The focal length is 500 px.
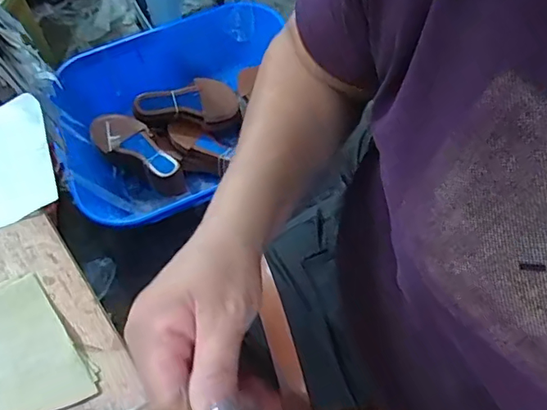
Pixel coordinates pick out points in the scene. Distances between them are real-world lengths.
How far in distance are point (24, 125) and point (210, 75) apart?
0.934 meters

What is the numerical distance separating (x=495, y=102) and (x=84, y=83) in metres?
1.205

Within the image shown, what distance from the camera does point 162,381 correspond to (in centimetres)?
23.7

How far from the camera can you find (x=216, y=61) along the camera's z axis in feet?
4.360

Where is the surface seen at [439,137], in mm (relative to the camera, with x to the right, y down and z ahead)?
(71, -29, 214)

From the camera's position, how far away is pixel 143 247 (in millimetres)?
1199

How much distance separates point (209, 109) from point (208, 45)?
0.239 meters

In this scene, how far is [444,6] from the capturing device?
20.0 centimetres

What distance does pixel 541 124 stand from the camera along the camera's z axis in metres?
0.186

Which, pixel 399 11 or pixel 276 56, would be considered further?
pixel 276 56

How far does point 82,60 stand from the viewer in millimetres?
1225

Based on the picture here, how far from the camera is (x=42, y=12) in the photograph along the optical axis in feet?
4.873

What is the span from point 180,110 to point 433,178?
1.059 metres

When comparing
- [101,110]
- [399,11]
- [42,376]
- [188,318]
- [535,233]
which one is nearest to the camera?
[535,233]

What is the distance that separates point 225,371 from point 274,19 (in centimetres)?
123.5

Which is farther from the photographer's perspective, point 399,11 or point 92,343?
point 92,343

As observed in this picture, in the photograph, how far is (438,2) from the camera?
20.1 cm

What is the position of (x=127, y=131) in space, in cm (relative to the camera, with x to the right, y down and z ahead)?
(-33.7, -17.1, 116.2)

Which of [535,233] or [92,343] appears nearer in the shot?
[535,233]

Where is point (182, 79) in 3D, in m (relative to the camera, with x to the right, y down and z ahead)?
(-0.242, -0.333, 1.325)

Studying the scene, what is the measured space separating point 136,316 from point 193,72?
1.157 metres

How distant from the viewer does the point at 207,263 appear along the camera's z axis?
0.870 ft

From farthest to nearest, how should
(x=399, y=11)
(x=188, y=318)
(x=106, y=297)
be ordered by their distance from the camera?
(x=106, y=297)
(x=188, y=318)
(x=399, y=11)
